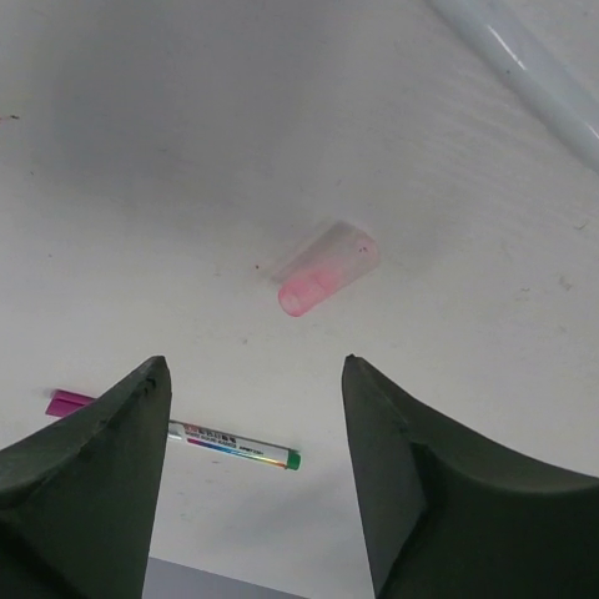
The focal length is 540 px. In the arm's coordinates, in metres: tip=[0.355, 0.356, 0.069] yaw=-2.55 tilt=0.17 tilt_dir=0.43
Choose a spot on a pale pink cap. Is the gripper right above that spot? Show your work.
Pale pink cap: at (327, 268)
Where the gripper would land: (285, 247)
Error right in the image ≈ 0.014 m
Error up in the image ≈ -0.007 m
Image right, in the arm's axes = (cos(yaw), sin(yaw)) = (cos(-2.55), sin(-2.55)) = (-0.830, -0.558)
Image up, in the arm's axes = (-sin(yaw), cos(yaw)) = (0.558, -0.830)
Move = error right × image right + error up × image up = 0.014 × (-0.830, -0.558) + (-0.007) × (0.558, -0.830) = (-0.016, -0.002) m
New position = tip + move = (0.355, 0.356) + (-0.016, -0.002) = (0.339, 0.354) m
Length of the move = √((-0.016)² + (-0.002)²) = 0.016 m
Lined up (within 0.02 m)? 0.016 < 0.02, so yes
